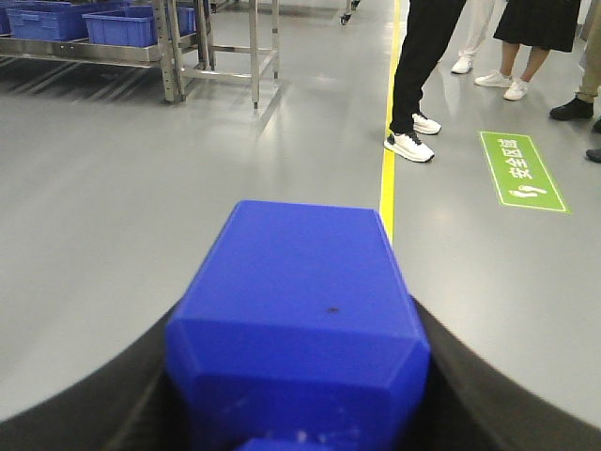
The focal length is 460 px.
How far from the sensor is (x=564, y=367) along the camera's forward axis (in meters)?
1.33

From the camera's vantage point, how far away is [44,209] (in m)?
1.87

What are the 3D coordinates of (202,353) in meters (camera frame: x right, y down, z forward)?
(-0.017, 0.024, 0.078)

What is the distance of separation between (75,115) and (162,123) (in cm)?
51.0

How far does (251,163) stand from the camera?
2.23m

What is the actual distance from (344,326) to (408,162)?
2288mm

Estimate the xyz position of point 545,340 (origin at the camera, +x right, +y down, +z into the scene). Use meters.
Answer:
(0.732, 0.393, 1.406)

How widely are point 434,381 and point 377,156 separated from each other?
7.555 ft

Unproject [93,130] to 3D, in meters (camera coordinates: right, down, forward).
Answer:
(-1.103, -0.425, 2.476)

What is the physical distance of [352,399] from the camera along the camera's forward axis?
7.6 cm

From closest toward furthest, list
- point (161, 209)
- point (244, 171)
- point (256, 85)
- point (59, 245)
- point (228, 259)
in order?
point (228, 259), point (59, 245), point (161, 209), point (244, 171), point (256, 85)

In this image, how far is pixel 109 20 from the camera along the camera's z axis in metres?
2.46

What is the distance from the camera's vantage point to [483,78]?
3248 mm

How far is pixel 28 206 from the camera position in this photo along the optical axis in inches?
74.20

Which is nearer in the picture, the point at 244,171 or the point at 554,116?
the point at 244,171

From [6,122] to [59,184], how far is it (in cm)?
82.9

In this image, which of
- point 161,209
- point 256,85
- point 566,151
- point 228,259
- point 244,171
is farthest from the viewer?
point 256,85

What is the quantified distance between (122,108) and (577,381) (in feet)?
8.37

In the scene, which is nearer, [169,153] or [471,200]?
[471,200]

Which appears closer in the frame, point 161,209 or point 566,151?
point 161,209

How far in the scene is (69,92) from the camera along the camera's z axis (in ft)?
9.53

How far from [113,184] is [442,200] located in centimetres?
143.6

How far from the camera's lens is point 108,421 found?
0.07 meters
